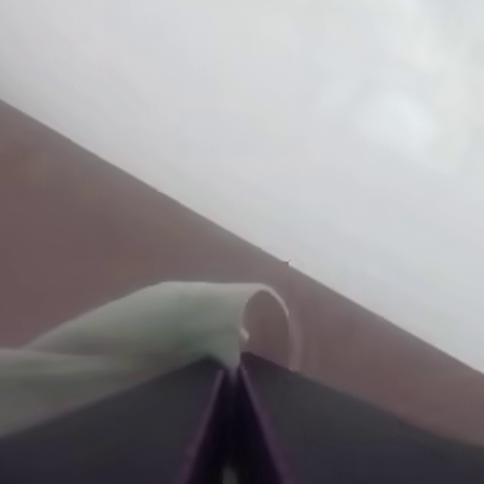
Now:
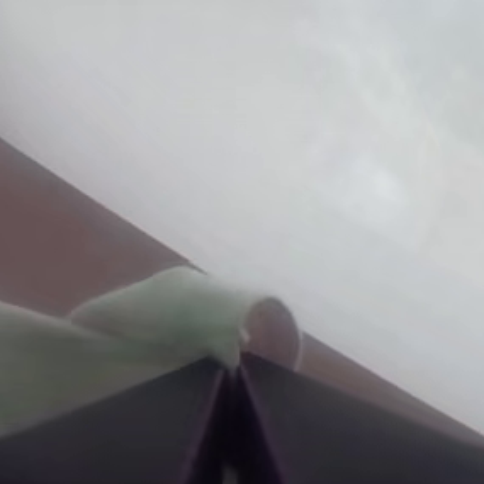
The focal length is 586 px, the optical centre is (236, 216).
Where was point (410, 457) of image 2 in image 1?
on the gripper
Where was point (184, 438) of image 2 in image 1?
on the gripper
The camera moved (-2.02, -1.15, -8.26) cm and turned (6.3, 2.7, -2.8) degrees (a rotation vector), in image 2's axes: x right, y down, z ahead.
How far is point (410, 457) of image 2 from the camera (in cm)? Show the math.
Match in image 1: it moves with the camera, so can't triangulate
Depth by eye: about 5.0 cm
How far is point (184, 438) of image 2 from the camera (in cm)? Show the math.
Match in image 1: it moves with the camera, so can't triangulate
Depth by eye: about 6.0 cm
